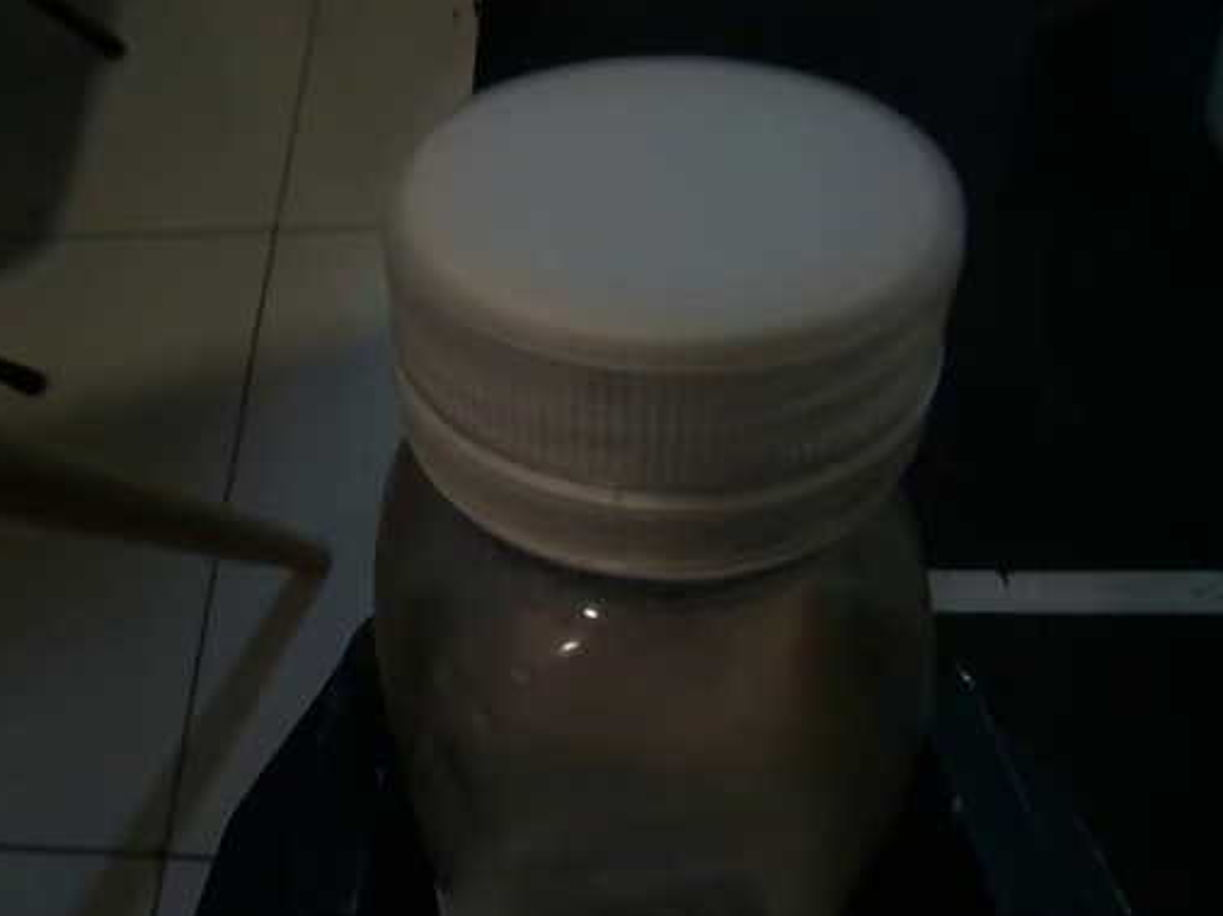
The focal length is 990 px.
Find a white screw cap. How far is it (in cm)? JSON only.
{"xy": [679, 258], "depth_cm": 5.5}
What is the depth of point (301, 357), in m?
0.910
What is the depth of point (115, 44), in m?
1.045
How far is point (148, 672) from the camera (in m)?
0.854
